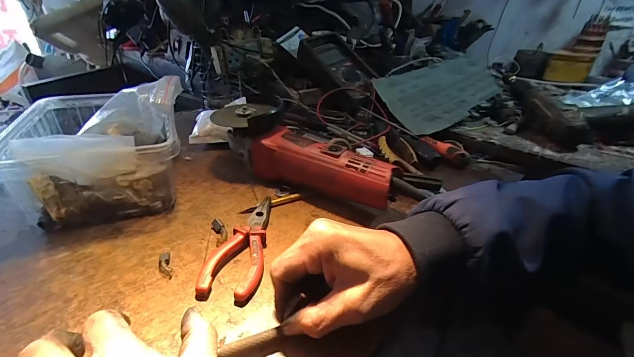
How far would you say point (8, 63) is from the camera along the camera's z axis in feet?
6.460

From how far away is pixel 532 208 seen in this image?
28.1 cm

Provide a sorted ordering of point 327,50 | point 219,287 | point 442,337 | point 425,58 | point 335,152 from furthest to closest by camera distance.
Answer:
point 425,58 → point 327,50 → point 442,337 → point 335,152 → point 219,287

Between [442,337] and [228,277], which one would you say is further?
[442,337]

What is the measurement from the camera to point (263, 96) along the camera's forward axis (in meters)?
0.729

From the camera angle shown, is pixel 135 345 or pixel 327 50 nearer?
pixel 135 345

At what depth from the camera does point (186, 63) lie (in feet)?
3.002

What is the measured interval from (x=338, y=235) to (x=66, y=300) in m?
0.240

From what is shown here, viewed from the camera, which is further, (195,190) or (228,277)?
(195,190)

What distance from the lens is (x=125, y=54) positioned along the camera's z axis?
127.1cm

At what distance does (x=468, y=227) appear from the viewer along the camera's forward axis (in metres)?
0.242

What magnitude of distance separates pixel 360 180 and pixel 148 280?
0.768ft

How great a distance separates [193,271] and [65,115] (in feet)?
1.082

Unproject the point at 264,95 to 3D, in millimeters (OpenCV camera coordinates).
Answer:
(-121, -191, 729)

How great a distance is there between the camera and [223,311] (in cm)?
26.9

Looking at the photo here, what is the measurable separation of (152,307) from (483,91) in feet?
2.046

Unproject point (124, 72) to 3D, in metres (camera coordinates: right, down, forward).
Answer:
(-0.816, -0.450, 1.338)

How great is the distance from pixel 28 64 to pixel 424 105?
2.422 m

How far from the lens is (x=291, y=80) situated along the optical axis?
0.729 m

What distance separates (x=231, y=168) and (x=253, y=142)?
7.7 cm

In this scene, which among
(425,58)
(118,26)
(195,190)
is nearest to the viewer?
(195,190)

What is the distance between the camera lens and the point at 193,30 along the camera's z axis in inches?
22.78

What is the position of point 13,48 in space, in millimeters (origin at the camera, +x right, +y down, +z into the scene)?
(-1868, -799, 1942)
